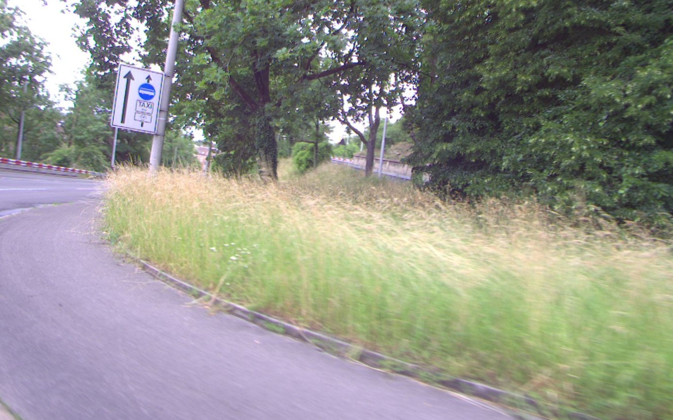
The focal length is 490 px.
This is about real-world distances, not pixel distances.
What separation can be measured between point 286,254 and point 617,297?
10.5ft

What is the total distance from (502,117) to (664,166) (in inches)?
162

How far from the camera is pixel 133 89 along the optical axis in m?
13.6

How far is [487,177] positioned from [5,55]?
3867 cm

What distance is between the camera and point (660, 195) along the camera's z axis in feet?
30.6

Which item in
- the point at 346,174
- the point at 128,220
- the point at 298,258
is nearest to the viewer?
the point at 298,258

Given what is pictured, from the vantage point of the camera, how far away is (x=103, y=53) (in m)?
18.2

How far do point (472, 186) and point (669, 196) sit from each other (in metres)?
3.98

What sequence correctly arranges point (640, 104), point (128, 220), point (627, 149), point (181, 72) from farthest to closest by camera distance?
point (181, 72) > point (627, 149) > point (640, 104) > point (128, 220)

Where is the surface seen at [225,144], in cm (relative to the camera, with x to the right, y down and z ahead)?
(-517, -293, 2241)

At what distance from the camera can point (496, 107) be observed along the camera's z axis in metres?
13.6

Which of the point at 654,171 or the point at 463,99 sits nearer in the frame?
the point at 654,171

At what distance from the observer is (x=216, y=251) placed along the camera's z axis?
566 cm

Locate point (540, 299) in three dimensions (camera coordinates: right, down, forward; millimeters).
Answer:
(1551, 653, 3858)

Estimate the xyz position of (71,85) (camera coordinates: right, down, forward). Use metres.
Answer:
(-31.14, -14.07, 55.71)

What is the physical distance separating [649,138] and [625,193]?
1243 millimetres

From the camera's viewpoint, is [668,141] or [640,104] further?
[668,141]

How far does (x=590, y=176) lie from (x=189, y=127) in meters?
25.0

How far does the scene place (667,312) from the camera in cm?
349

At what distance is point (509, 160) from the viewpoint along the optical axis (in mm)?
12130

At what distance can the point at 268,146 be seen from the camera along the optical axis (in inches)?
760

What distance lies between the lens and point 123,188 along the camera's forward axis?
9120 mm

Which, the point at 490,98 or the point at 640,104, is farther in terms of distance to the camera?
the point at 490,98
